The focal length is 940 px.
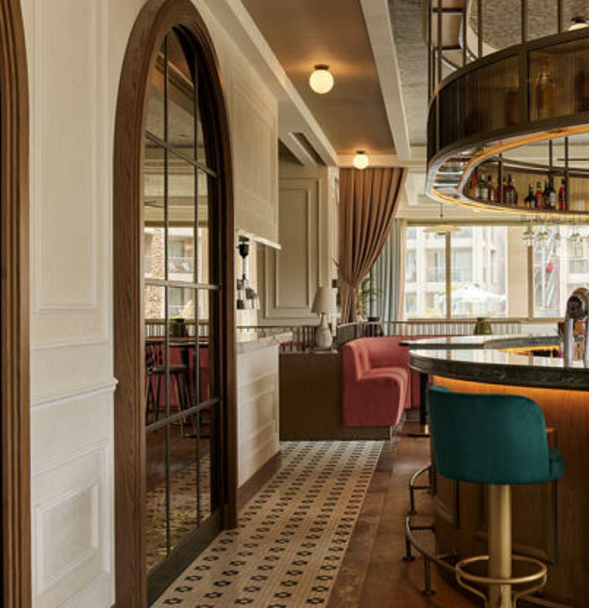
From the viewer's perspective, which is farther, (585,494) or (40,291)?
(585,494)

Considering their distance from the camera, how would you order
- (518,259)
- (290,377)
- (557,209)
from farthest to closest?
1. (518,259)
2. (290,377)
3. (557,209)

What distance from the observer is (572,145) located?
12337 mm

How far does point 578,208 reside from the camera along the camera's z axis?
756cm

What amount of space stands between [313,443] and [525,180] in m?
3.34

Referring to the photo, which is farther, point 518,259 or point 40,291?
point 518,259

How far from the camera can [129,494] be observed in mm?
3936

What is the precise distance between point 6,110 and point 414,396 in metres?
8.16

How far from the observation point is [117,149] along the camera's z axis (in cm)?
390

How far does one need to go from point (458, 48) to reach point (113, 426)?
3.65 m

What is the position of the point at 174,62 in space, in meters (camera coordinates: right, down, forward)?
(-0.60, -1.21, 4.73)

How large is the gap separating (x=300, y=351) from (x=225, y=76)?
4.04 m

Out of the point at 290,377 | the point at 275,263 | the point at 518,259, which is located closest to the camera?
the point at 290,377

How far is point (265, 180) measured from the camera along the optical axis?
742cm

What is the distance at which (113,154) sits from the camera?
387cm

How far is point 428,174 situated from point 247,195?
5.43ft

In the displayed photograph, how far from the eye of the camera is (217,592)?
4523mm

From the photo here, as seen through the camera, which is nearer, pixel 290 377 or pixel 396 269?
pixel 290 377

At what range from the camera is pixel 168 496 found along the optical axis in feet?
15.0

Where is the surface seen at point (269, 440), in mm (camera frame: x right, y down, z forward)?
(-183, 1048, 7387)

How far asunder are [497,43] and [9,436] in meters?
5.45

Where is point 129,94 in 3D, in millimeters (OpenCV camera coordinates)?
(-679, -870, 3938)

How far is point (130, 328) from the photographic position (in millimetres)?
3934
